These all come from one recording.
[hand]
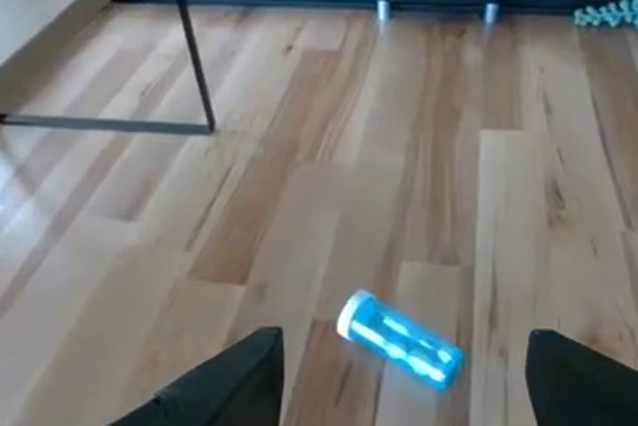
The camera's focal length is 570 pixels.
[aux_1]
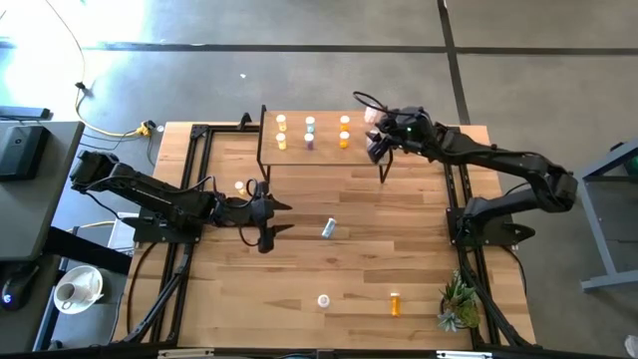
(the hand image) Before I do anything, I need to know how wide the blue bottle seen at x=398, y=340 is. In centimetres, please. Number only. 2.4
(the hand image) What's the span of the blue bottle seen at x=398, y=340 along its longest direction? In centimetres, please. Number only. 6.6
